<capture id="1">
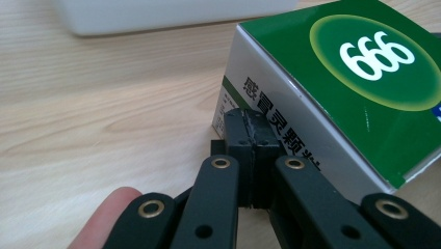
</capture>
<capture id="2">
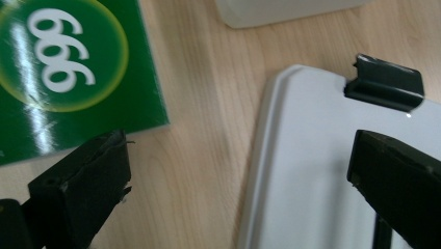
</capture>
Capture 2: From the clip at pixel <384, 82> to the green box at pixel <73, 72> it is 21.0 centimeters.
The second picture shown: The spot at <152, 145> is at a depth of 17.5 centimeters.
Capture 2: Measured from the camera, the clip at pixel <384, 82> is 17.8 centimeters away.
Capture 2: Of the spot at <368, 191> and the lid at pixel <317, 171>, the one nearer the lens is the spot at <368, 191>.
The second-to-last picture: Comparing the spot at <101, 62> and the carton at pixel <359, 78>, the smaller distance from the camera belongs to the carton at pixel <359, 78>.
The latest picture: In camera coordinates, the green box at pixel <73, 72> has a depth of 9.7 centimeters.
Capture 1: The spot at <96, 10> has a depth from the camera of 15.7 centimeters.
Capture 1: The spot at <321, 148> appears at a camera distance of 7.2 centimeters.
